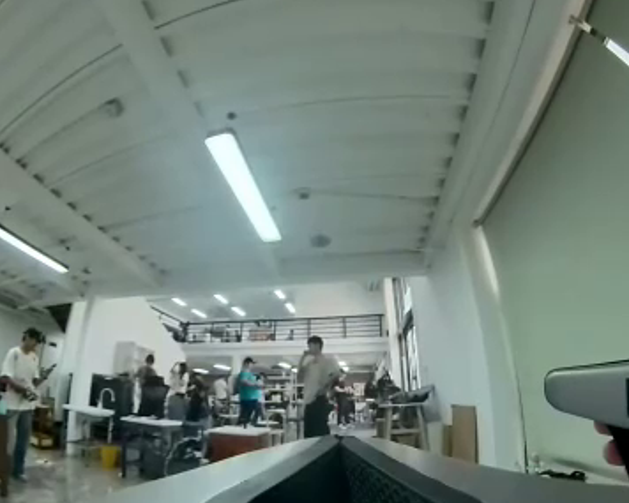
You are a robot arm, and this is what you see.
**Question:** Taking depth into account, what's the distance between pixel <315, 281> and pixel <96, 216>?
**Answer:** 2.69 meters

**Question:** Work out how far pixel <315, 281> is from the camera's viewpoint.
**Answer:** About 3.45 meters from the camera.

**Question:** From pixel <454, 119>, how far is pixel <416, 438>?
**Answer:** I'd say 3.71 meters.

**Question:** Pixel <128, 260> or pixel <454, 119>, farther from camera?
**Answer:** Pixel <128, 260> is the more distant one.

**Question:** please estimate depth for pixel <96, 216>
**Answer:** The camera is 2.59 meters from pixel <96, 216>.

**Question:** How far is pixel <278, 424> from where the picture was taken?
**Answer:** It's 3.25 meters away.

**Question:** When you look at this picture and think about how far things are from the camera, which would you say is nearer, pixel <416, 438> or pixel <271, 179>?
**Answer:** I'd say pixel <271, 179>.

